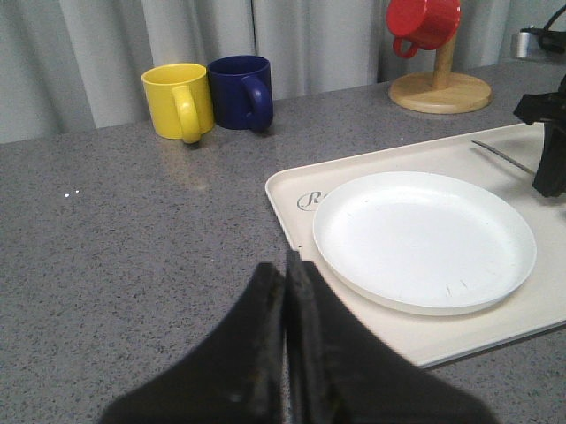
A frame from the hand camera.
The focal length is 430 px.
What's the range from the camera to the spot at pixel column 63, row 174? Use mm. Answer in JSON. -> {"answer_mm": 542}
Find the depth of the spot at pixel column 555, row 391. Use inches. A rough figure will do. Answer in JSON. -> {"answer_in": 11}
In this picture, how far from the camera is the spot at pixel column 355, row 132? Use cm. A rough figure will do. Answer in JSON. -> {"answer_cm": 59}
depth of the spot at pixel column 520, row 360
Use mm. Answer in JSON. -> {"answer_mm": 294}
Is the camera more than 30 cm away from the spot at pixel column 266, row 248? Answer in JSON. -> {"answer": true}
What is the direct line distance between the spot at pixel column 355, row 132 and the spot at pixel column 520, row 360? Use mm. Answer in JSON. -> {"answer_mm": 358}
